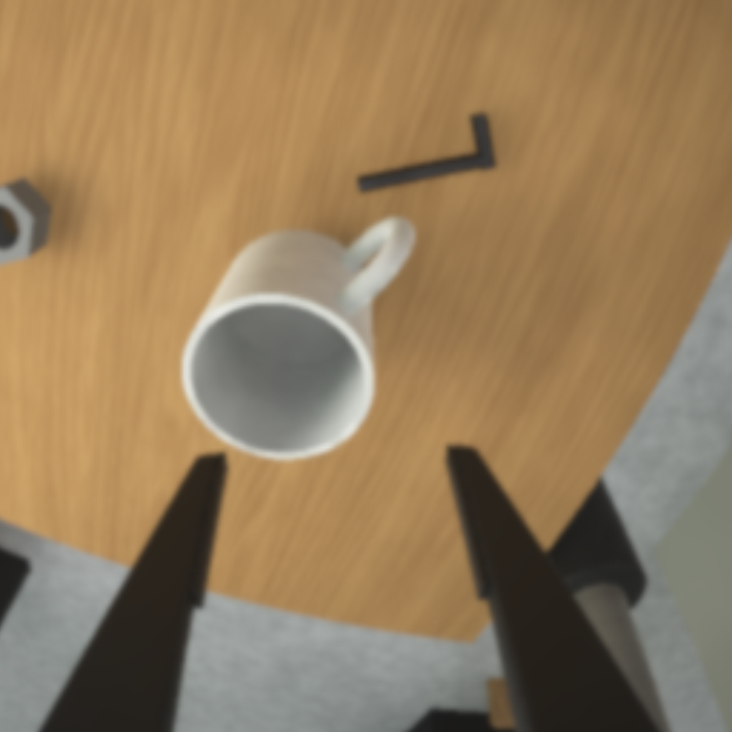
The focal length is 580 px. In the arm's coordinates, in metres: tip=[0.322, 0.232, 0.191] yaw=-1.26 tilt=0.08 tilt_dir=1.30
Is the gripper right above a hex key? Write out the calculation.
Hex key: at (438, 167)
Spot straight below the gripper: (351, 222)
Gap right in the image ≈ 0.040 m
Gap up in the image ≈ 0.028 m
Image right, in the arm's axes = (cos(yaw), sin(yaw)) = (cos(-1.26), sin(-1.26)) = (0.306, -0.952)
Image up, in the arm's axes = (-sin(yaw), cos(yaw)) = (0.952, 0.306)
Move = gap right × image right + gap up × image up = 0.040 × (0.306, -0.952) + 0.028 × (0.952, 0.306) = (0.039, -0.030) m
New position = tip + move = (0.322, 0.232) + (0.039, -0.030) = (0.361, 0.202) m
Length of the move = √(0.039² + (-0.030)²) = 0.049 m
Lined up (within 0.02 m)? 0.049 ≥ 0.02, so no
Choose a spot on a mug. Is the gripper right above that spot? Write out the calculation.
Mug: at (293, 353)
Spot straight below the gripper: (351, 222)
Gap right in the image ≈ -0.032 m
Gap up in the image ≈ -0.069 m
Image right, in the arm's axes = (cos(yaw), sin(yaw)) = (cos(-1.26), sin(-1.26)) = (0.306, -0.952)
Image up, in the arm's axes = (-sin(yaw), cos(yaw)) = (0.952, 0.306)
Move = gap right × image right + gap up × image up = -0.032 × (0.306, -0.952) + (-0.069) × (0.952, 0.306) = (-0.075, 0.009) m
New position = tip + move = (0.322, 0.232) + (-0.075, 0.009) = (0.247, 0.241) m
Length of the move = √((-0.075)² + 0.009²) = 0.076 m
Lined up (within 0.02 m)? 0.076 ≥ 0.02, so no
